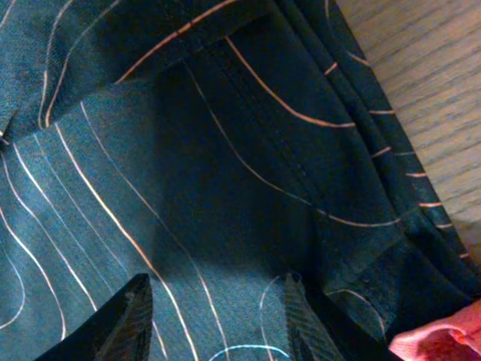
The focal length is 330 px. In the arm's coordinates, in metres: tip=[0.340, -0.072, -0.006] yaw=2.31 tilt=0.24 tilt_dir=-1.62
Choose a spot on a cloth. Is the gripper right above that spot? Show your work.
Cloth: at (160, 138)
Spot straight below the gripper: (219, 287)
Error right in the image ≈ -0.016 m
Error up in the image ≈ 0.046 m
Image right, in the arm's axes = (cos(yaw), sin(yaw)) = (cos(2.31), sin(2.31)) = (-0.674, 0.739)
Image up, in the arm's axes = (-sin(yaw), cos(yaw)) = (-0.739, -0.674)
Move = error right × image right + error up × image up = -0.016 × (-0.674, 0.739) + 0.046 × (-0.739, -0.674) = (-0.023, -0.043) m
Goal = tip + move = (0.340, -0.072) + (-0.023, -0.043) = (0.317, -0.115) m
Length of the move = √((-0.023)² + (-0.043)²) = 0.049 m
Lined up (within 0.02 m)? 0.049 ≥ 0.02, so no
